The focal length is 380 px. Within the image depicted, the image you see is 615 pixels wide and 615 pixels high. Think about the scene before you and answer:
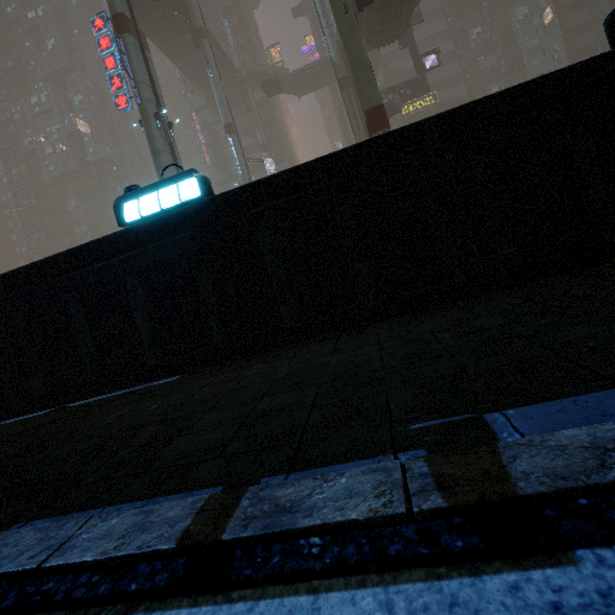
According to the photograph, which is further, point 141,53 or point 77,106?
point 77,106

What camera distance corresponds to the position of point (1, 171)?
2621 inches

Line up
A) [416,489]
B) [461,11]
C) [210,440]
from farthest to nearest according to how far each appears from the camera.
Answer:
[461,11], [210,440], [416,489]

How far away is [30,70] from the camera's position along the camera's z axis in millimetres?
63275

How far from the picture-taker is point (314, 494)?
1.29m

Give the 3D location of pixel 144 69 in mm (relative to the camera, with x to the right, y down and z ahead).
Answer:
(-8375, -12280, 18450)

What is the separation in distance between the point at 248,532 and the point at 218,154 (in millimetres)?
63317

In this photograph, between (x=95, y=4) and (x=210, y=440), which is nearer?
(x=210, y=440)

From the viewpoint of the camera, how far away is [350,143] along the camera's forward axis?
5569 centimetres

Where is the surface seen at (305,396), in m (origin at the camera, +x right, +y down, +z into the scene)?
(-0.02, 0.54, 2.42)

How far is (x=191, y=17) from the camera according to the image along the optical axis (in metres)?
32.2

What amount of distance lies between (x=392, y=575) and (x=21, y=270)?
6006 millimetres

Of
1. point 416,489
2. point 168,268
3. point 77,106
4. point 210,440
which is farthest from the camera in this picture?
point 77,106

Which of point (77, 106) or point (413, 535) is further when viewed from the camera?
point (77, 106)

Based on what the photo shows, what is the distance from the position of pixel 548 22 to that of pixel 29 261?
3554 inches

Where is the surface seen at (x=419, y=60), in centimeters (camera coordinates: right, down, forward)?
(930, -2062, 3121)

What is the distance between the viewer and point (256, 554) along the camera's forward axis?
1.15m

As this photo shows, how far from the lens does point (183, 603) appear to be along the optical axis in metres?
1.05

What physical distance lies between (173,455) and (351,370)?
126 cm

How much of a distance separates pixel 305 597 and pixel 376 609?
0.60ft

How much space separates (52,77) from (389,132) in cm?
8419

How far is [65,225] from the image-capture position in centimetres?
6614

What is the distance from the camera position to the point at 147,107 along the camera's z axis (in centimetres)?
1800
